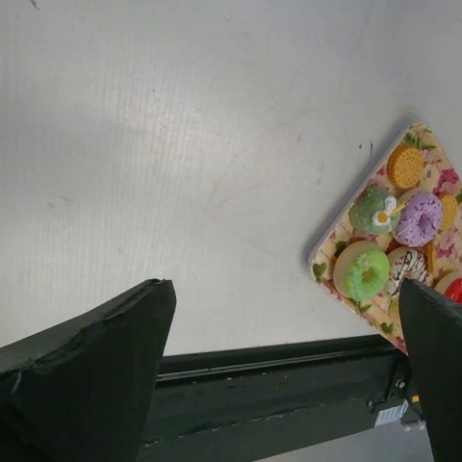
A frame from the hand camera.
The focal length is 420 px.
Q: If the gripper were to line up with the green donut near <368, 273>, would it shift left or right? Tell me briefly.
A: Right, judging by the image.
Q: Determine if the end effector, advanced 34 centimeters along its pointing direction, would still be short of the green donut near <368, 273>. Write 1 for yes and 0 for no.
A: 0
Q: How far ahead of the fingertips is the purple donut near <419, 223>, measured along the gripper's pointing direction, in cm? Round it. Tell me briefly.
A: Around 25 centimeters to go.
